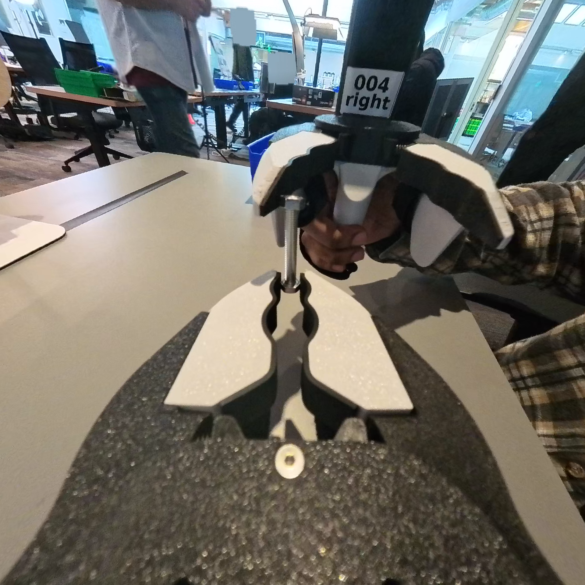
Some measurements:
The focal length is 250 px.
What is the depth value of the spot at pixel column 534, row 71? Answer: 2.89 meters
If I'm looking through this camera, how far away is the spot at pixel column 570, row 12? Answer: 2.57 meters
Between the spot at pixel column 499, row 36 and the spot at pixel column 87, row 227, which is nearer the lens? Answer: the spot at pixel column 87, row 227
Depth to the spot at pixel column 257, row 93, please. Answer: 3.86 meters
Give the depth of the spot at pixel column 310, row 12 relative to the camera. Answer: 2.02 meters
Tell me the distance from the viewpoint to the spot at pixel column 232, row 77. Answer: 4.10 meters
